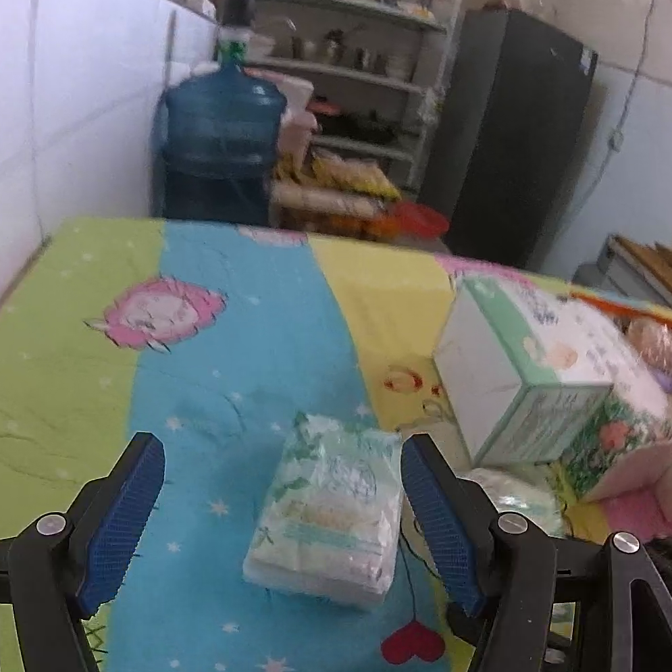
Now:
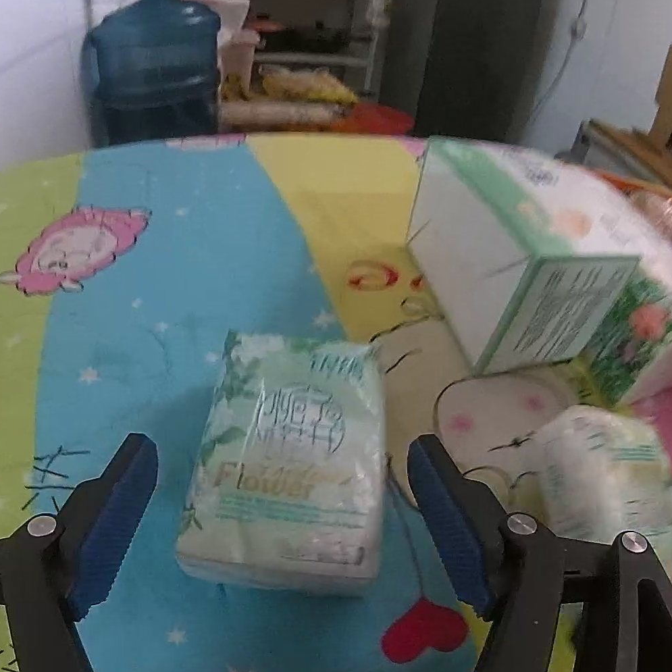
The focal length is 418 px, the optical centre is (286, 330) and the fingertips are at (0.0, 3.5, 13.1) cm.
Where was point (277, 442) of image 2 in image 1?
[330, 492]
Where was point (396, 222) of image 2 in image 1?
[427, 337]
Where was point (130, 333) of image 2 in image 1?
[210, 396]
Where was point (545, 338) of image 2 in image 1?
[530, 443]
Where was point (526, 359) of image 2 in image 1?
[514, 458]
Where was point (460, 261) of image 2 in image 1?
[471, 376]
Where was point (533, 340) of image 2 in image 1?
[520, 444]
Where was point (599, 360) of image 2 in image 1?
[573, 464]
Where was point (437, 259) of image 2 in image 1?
[454, 372]
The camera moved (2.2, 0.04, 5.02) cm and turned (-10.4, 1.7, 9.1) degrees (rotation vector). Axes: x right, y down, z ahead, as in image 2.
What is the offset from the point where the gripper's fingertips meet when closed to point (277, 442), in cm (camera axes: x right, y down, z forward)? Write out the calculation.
In image 1: (330, 492)
Lens distortion: too large to triangulate
Depth by eye ≈ 10.8 cm
Right of the camera = (x − centre x) × depth / focal length = (277 − 286) × 10.8 / 418 = -0.2 cm
Down from the camera = (y − centre y) × depth / focal length = (442 − 330) × 10.8 / 418 = 2.9 cm
Offset = (right, down, depth) − fingertips = (-0.2, 2.9, 10.8) − (0.0, 3.5, 13.1) = (-0.2, -0.6, -2.3) cm
If I closed now, would that point be between the fingertips? maybe
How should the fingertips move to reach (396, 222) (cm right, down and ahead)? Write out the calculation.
In image 1: (427, 337)
Lens distortion: too large to triangulate
Depth by eye ≈ 23.2 cm
Right of the camera ≈ 6.4 cm
Down from the camera ≈ -6.3 cm
Offset = (right, down, depth) − fingertips = (6.4, -6.3, 23.2) − (0.0, 3.5, 13.1) = (6.4, -9.8, 10.1) cm
If I closed now, would that point be between the fingertips? no
